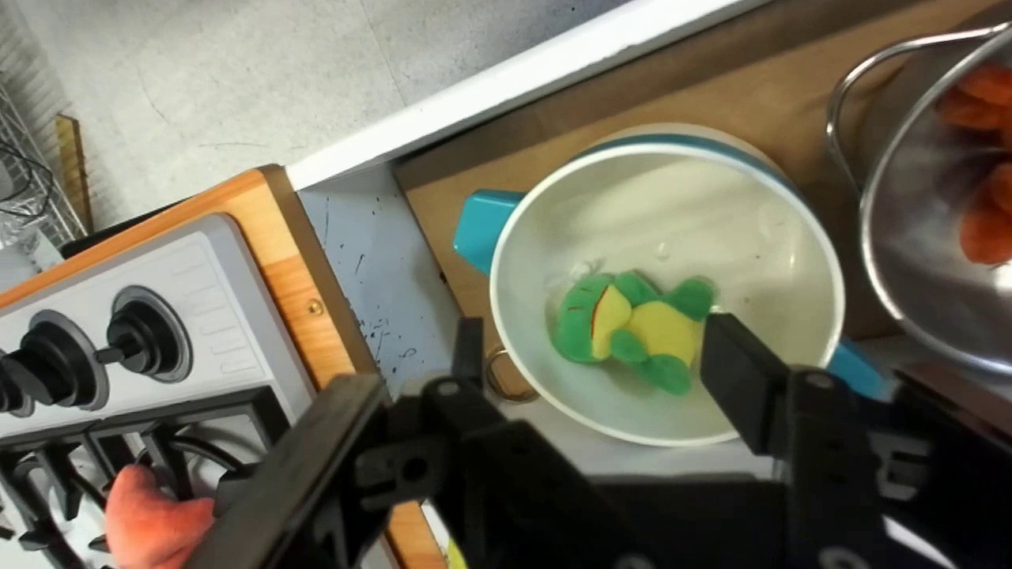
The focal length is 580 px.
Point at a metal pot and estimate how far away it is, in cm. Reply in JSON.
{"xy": [926, 160], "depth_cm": 20.5}
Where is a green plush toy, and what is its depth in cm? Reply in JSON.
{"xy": [634, 325], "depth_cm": 25.5}
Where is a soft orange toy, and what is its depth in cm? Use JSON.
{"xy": [156, 526], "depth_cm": 25.8}
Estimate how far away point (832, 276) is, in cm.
18.9
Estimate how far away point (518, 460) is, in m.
0.089
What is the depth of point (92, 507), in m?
0.336
